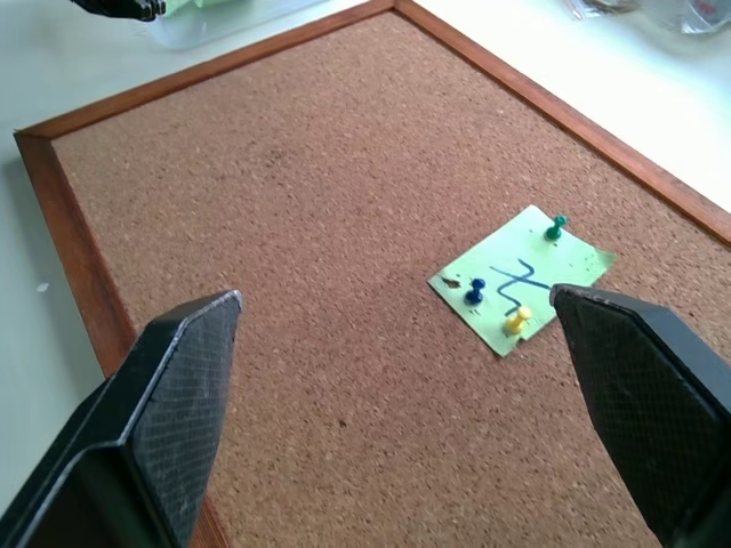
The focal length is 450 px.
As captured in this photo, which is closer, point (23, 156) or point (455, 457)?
point (455, 457)

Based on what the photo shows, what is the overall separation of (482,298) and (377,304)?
49 millimetres

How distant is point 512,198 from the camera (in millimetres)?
241

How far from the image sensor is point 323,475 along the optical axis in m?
0.168

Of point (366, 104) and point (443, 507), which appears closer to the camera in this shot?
point (443, 507)

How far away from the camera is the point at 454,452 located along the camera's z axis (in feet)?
0.564

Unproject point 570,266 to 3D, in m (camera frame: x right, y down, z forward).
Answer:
(0.102, -0.004, 0.216)

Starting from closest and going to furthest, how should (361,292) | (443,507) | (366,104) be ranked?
(443,507)
(361,292)
(366,104)

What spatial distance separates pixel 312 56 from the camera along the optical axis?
1.040 feet

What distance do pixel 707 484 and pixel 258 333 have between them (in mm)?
169

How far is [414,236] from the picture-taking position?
0.229m

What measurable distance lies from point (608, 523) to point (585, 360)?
0.109 meters

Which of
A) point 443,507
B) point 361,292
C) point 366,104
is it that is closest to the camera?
point 443,507

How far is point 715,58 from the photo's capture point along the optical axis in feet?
0.992

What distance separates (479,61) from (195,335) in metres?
0.299

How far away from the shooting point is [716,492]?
0.190ft

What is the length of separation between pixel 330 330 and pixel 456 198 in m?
0.102

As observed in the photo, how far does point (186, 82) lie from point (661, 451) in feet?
1.073

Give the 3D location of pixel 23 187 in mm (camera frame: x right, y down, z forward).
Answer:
(-193, -50, 254)

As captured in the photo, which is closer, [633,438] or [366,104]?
[633,438]

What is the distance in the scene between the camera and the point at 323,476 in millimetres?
168

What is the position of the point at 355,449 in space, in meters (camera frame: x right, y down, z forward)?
(-0.001, 0.068, 0.173)

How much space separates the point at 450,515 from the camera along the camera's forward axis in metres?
0.160
